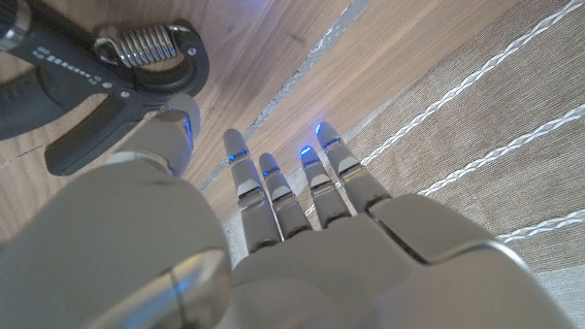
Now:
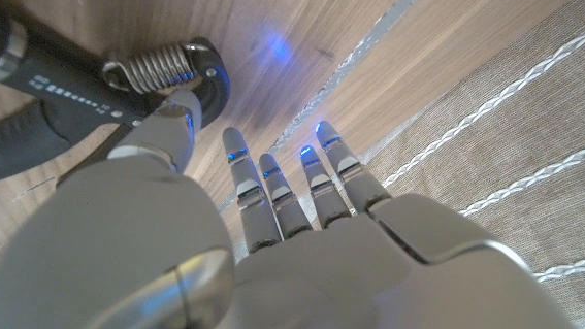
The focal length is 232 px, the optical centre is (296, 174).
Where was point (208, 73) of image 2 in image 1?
[190, 52]
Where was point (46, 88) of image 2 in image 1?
[47, 58]
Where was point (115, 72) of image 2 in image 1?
[105, 47]
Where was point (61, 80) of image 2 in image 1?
[59, 52]
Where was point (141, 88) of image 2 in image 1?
[129, 62]
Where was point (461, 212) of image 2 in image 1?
[426, 192]
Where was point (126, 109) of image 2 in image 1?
[115, 81]
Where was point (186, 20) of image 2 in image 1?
[169, 3]
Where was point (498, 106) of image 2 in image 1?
[459, 95]
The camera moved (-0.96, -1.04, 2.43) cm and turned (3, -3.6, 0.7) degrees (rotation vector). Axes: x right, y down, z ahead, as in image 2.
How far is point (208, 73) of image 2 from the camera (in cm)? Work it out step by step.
Same point in image 1: (190, 52)
Lens distortion: small, but non-square pixels can throw off triangulation
Estimated depth: about 12.8 cm
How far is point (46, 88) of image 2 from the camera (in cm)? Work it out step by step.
Same point in image 1: (47, 58)
Lens distortion: small, but non-square pixels can throw off triangulation
Estimated depth: about 9.0 cm
